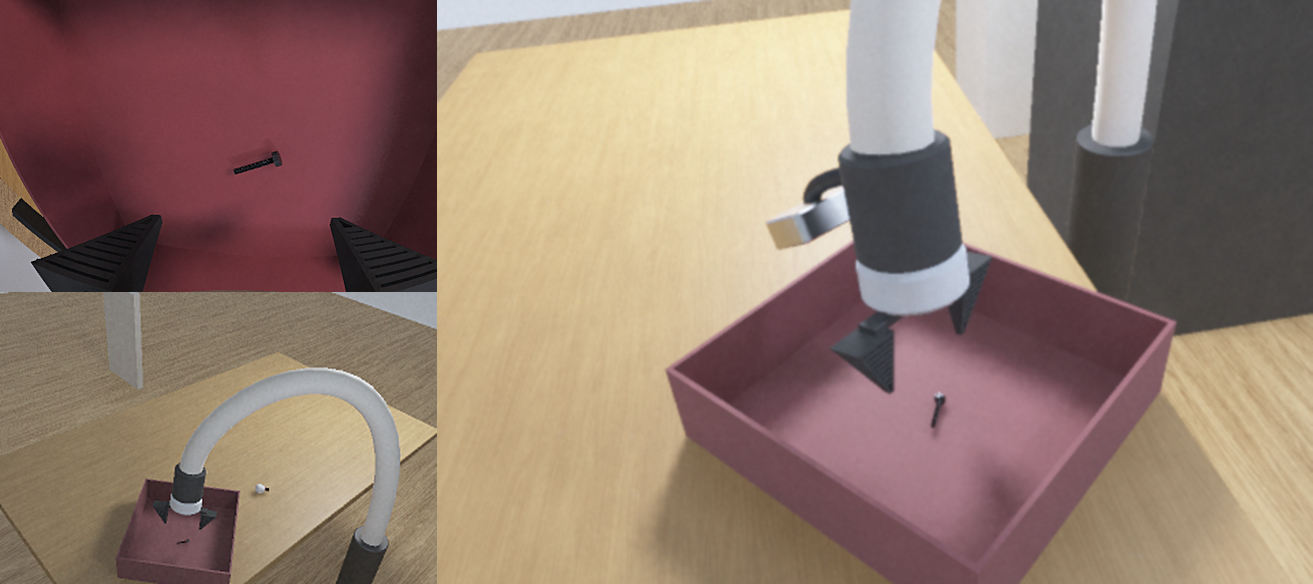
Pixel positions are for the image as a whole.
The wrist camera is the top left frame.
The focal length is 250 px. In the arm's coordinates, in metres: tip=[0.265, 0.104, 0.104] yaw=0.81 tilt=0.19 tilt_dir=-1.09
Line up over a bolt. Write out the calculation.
Bolt: pixel (261, 162)
Where the gripper would land: (252, 152)
Offset right in the picture ≈ 0.006 m
Offset up in the picture ≈ -0.003 m
Picture right, in the arm's axes = (cos(yaw), sin(yaw)) = (cos(0.81), sin(0.81)) = (0.689, 0.724)
Picture up, in the arm's axes = (-sin(yaw), cos(yaw)) = (-0.724, 0.689)
Move = offset right * picture right + offset up * picture up = 0.006 * (0.689, 0.724) + (-0.003) * (-0.724, 0.689) = (0.006, 0.002) m
Target = tip + move = (0.265, 0.104) + (0.006, 0.002) = (0.271, 0.106) m
Distance to move = sqrt(0.006^2 + 0.002^2) = 0.006 m
Lined up before moving (within 0.02 m)? 0.006 < 0.02, so yes
